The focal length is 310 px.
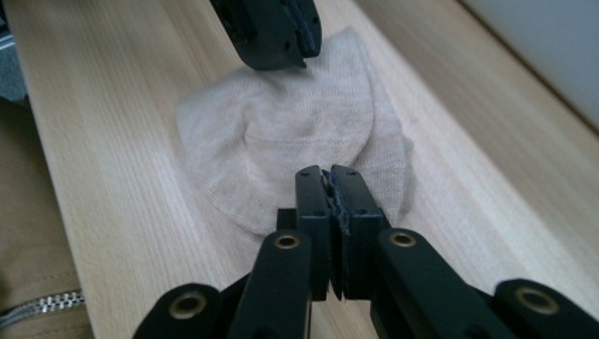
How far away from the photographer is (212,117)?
140 mm

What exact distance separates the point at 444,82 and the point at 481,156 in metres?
0.04

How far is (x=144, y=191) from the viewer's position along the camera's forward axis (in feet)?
0.45

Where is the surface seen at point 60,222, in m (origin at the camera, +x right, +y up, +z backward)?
(-0.108, -0.024, -0.138)

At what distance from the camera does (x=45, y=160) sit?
150 millimetres

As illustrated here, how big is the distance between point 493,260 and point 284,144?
9.3 centimetres

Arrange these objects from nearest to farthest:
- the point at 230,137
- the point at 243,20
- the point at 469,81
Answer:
the point at 243,20 < the point at 230,137 < the point at 469,81

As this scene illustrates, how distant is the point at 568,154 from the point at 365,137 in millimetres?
98

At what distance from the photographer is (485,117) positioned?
139 millimetres

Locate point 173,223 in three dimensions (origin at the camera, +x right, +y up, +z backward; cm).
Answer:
(-5.4, -2.3, -13.1)

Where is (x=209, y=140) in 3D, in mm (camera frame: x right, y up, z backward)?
(-40, 13, -137)

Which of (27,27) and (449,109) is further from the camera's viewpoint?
(27,27)

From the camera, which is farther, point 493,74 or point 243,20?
point 493,74

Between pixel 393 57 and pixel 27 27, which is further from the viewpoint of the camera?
pixel 27 27

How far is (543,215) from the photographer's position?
0.404 ft

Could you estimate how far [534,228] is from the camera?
0.399 feet

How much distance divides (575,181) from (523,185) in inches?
0.83

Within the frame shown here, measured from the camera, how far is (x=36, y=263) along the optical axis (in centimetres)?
13.3

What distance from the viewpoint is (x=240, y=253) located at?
0.12 metres

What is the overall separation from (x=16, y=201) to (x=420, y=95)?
0.19 meters

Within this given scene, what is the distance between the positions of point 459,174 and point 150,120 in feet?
0.47

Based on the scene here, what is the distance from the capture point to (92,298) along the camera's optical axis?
123mm

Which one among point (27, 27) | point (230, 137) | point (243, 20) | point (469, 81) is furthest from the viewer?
point (27, 27)
